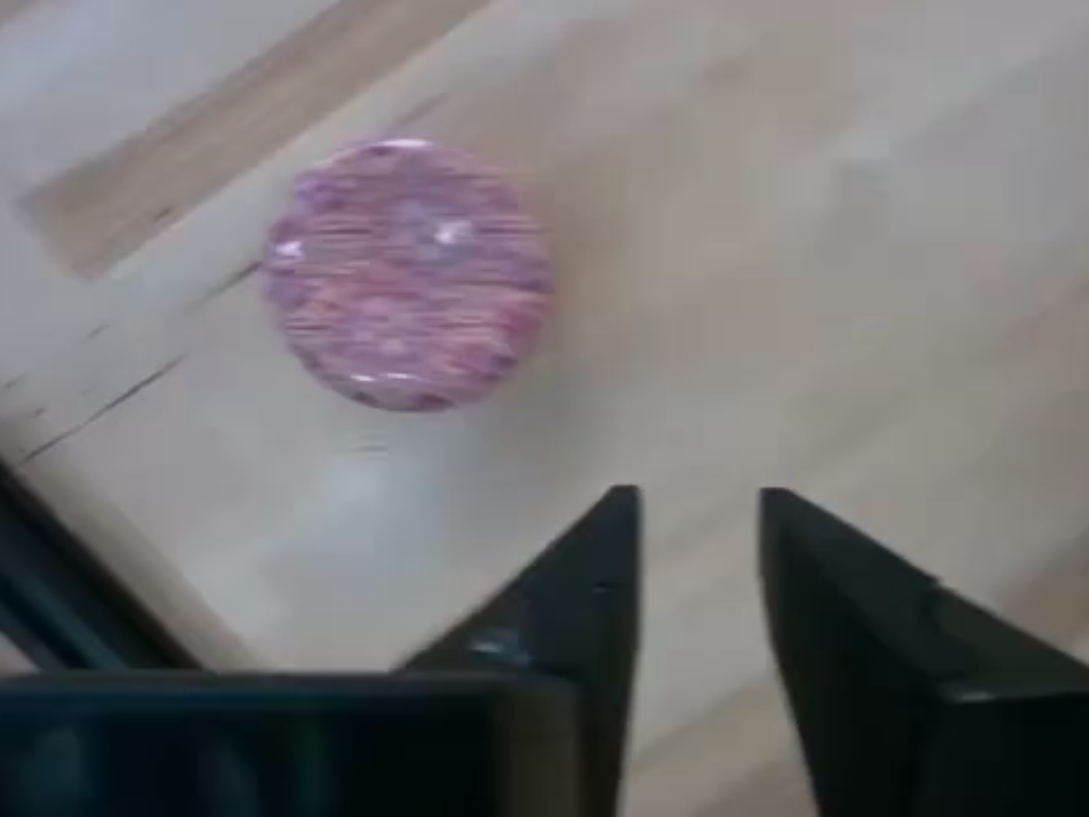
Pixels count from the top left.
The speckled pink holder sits 7 inches from the camera.
